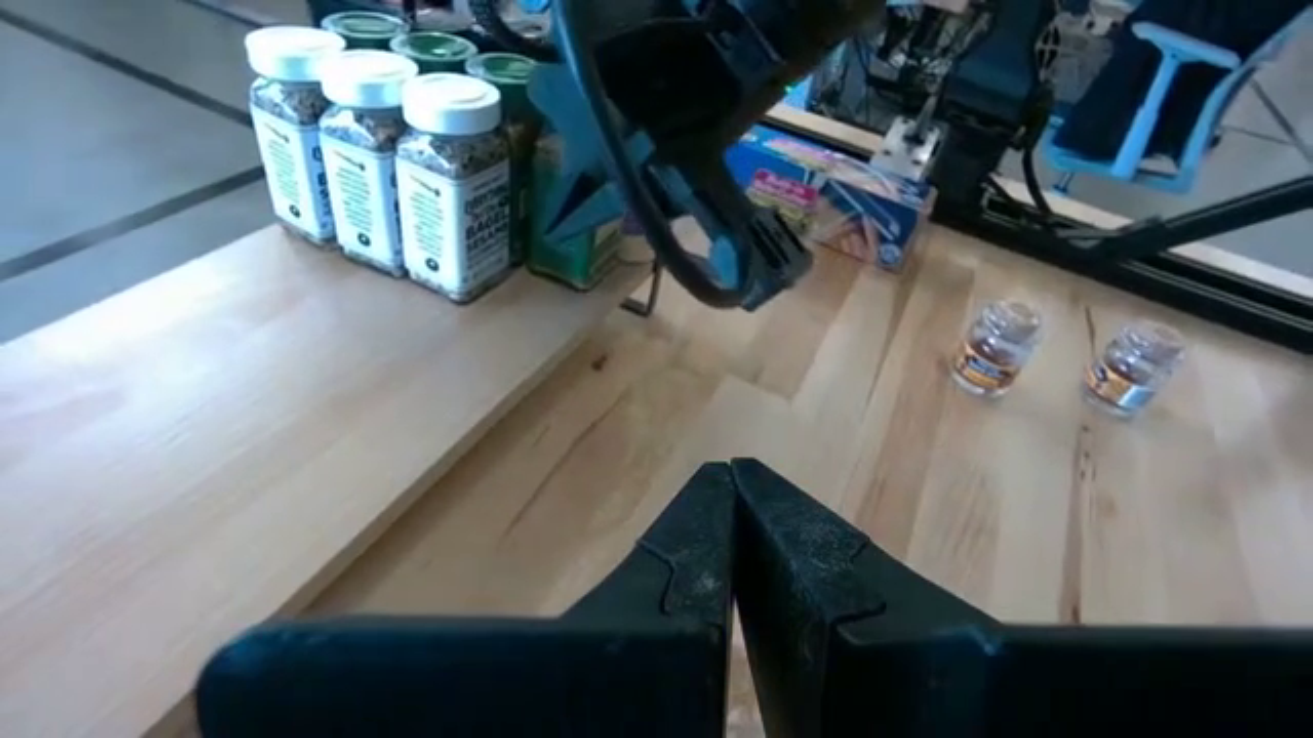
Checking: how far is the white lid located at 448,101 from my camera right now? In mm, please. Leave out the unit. 295
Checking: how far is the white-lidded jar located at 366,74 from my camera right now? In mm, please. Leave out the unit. 303
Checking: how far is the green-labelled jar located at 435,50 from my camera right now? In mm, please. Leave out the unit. 339
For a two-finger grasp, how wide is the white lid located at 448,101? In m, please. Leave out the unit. 0.042
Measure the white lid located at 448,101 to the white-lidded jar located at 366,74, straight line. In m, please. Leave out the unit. 0.044
